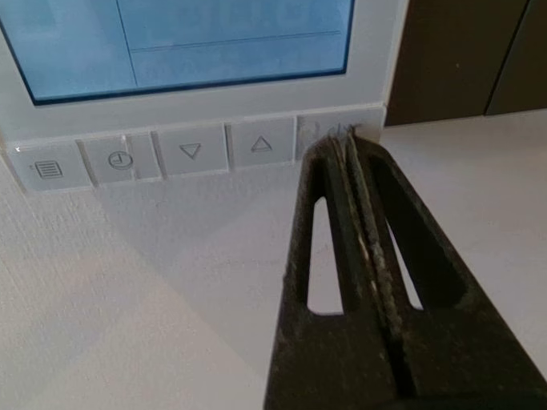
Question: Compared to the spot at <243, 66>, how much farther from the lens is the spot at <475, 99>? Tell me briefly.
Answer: 2.5 cm farther.

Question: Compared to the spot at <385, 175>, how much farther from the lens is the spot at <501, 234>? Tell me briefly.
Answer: 8.0 cm farther.

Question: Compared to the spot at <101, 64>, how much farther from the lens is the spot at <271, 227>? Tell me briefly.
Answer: 6.9 cm farther.

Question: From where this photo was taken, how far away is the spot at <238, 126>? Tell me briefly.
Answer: About 11.7 cm from the camera.

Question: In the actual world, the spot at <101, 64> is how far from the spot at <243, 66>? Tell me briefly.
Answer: Just about 2.8 cm.

